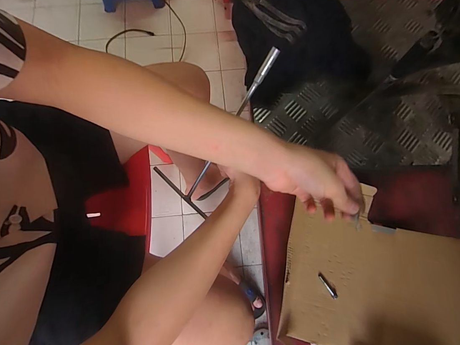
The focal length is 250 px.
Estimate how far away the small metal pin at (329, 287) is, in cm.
40.9
